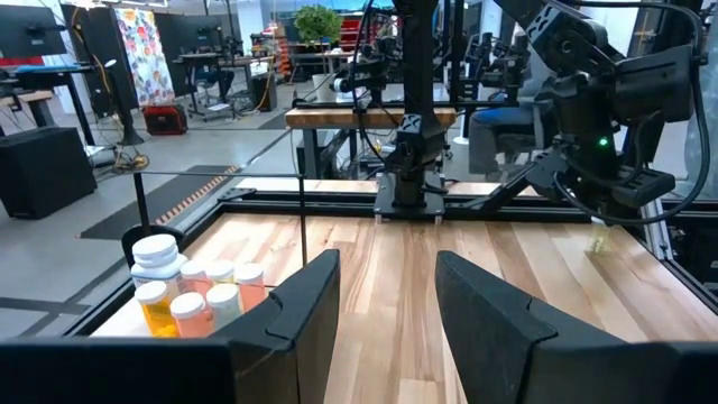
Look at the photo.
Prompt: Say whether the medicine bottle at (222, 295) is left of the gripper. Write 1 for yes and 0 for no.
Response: 1

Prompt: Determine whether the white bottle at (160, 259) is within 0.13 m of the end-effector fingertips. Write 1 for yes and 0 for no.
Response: 0

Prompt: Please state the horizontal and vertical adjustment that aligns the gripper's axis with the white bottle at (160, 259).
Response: left: 21.2 cm / down: 12.0 cm

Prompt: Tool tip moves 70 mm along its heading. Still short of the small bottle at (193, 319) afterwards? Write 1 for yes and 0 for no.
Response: 1

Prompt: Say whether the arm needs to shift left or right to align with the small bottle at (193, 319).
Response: left

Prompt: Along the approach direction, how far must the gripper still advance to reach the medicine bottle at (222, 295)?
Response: 18.2 cm

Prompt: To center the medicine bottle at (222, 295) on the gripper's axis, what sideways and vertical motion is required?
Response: left: 13.6 cm / down: 13.3 cm

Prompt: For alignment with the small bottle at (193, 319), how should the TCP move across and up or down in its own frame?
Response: left: 15.4 cm / down: 14.2 cm

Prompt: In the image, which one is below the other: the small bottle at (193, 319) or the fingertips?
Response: the small bottle at (193, 319)

